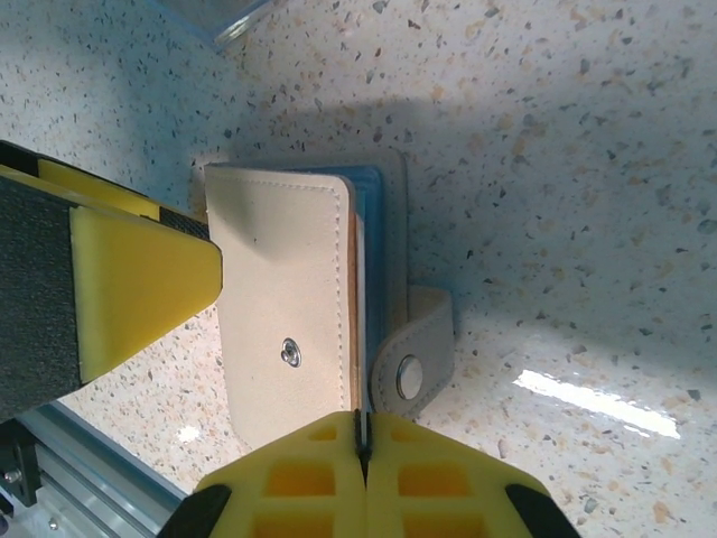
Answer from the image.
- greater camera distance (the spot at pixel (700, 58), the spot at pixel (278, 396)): The spot at pixel (278, 396).
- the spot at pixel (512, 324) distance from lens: 12.2 centimetres.
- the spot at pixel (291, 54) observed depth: 13.9 centimetres.
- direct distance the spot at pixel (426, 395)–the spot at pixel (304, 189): 6.3 centimetres.
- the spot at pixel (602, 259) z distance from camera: 10.6 centimetres.
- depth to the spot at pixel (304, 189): 10.6 centimetres.
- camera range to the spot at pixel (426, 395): 11.9 centimetres.
